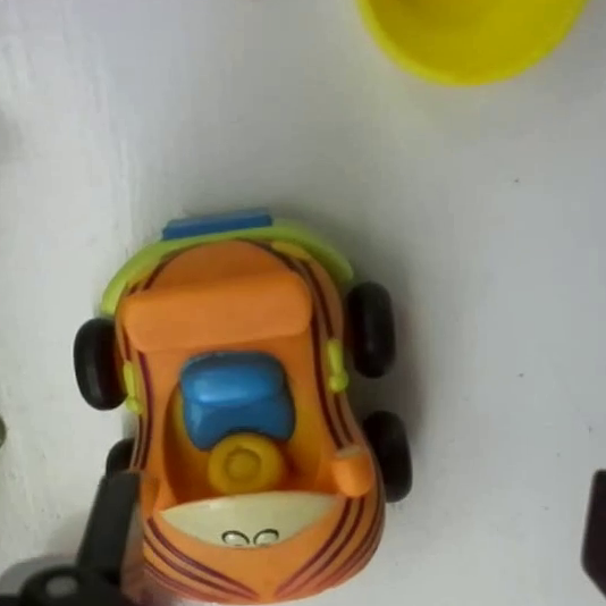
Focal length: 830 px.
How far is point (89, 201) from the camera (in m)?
0.262
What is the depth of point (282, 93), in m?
0.246
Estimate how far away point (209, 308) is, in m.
0.210
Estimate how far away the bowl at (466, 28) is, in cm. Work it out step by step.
Physical size ≈ 4.8 cm
Edge pixels: (370, 30), (567, 30)
Size in pixels = 567 − 370 = 197 px
Distance from the camera = focal length × physical size / size in pixels = 830 × 4.8 / 197 = 20.2 cm
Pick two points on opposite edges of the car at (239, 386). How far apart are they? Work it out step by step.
Physical size ≈ 11.2 cm
Edge pixels: (218, 216), (266, 602)
Size in pixels = √((266 − 218)² + (602 − 216)²) = 389 px
